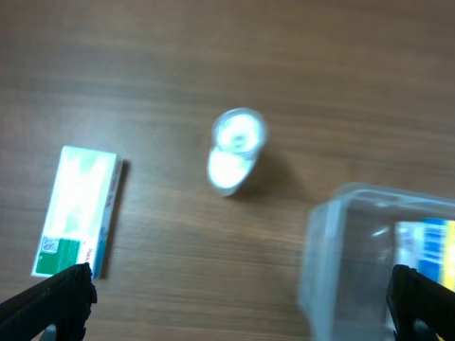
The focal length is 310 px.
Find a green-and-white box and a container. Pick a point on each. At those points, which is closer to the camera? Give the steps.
Green-and-white box: pixel (81, 207), depth ≈ 29.0 cm
Container: pixel (350, 246), depth ≈ 31.9 cm
Comparison: 29.0 < 31.9
Closer to the camera: green-and-white box
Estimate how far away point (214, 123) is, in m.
0.336
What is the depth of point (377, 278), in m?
0.315
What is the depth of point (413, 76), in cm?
35.7
